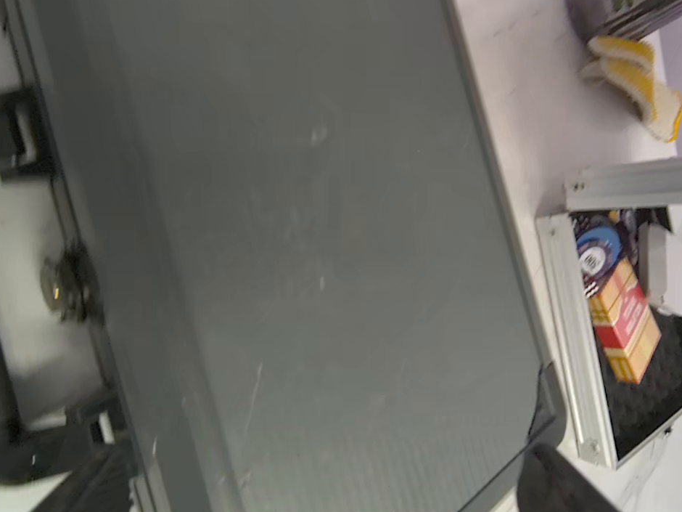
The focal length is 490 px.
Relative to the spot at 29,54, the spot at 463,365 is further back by 10 cm.
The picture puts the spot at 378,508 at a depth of 21 cm.
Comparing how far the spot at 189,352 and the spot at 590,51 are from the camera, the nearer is the spot at 189,352.
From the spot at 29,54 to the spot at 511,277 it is 24 cm.
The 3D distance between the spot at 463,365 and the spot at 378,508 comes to 7 cm.
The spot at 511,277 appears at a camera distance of 27 cm.
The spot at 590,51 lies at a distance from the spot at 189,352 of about 55 cm.
